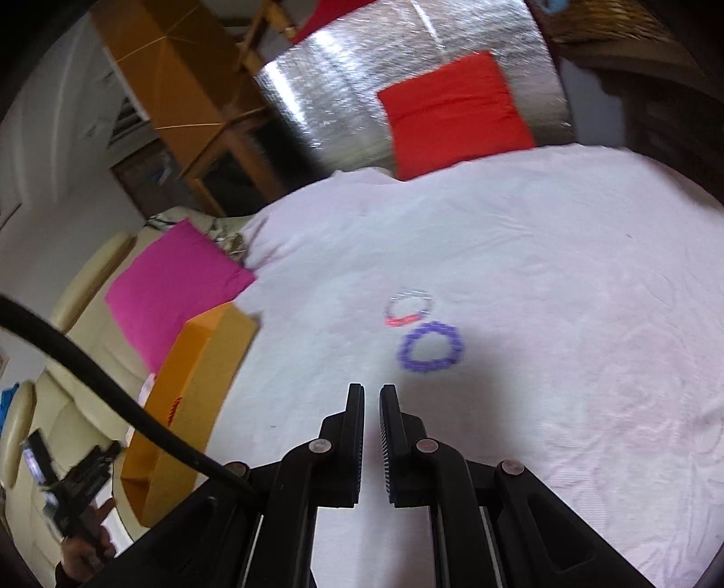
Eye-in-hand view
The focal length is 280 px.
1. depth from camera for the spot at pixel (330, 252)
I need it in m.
The depth is 0.507 m.
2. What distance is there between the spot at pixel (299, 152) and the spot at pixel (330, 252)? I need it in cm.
Straight line: 79.0 cm.
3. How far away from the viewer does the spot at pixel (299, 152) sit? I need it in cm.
Somewhere near 100.0 cm.
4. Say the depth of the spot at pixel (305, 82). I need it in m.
Close to 0.733 m.
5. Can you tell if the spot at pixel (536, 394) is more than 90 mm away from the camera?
yes
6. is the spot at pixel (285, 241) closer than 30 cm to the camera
no
